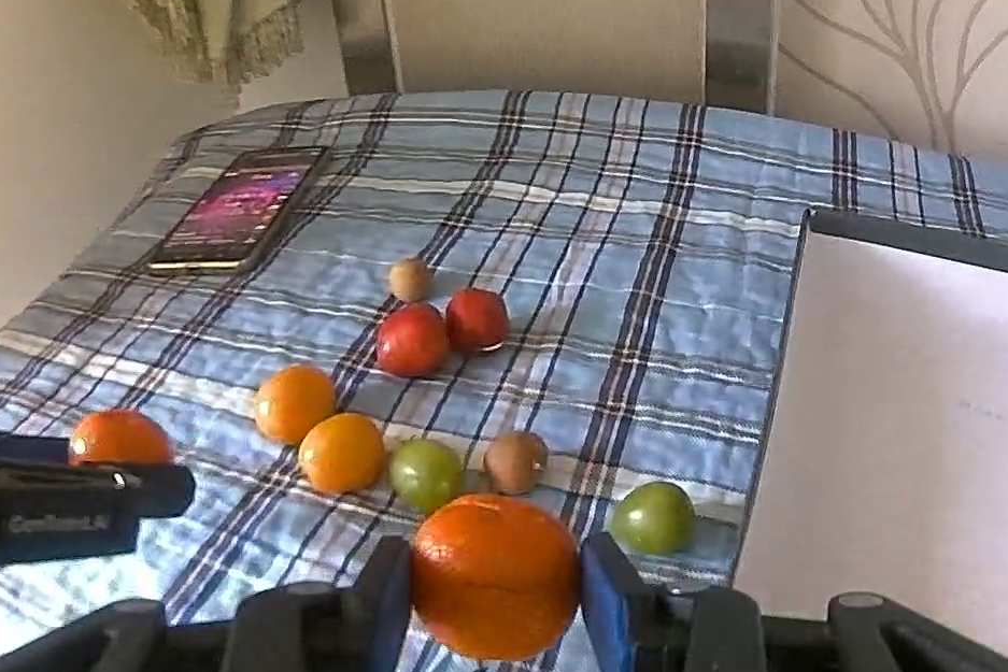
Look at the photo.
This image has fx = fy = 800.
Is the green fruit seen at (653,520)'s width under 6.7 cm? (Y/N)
Y.
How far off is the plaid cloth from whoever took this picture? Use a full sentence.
The plaid cloth lies at roughly 44.9 cm from the camera.
